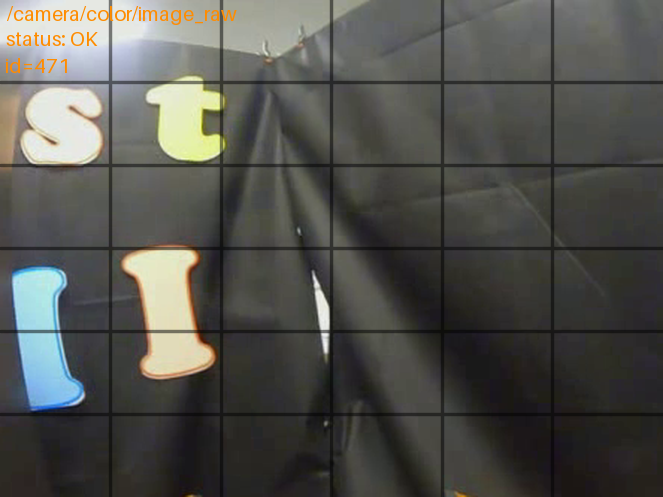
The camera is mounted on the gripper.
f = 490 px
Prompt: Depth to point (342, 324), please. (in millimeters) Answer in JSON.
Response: {"result_mm": 960}

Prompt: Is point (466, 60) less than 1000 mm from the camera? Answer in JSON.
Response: {"result": true}

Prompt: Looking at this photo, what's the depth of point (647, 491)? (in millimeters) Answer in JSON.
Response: {"result_mm": 458}

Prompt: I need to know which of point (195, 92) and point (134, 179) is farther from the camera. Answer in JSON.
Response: {"result": "point (195, 92)"}

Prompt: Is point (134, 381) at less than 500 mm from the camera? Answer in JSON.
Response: {"result": false}

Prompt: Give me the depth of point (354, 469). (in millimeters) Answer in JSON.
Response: {"result_mm": 915}

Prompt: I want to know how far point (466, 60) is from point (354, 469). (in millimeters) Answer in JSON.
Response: {"result_mm": 949}

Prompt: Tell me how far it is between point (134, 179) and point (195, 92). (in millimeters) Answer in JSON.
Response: {"result_mm": 333}

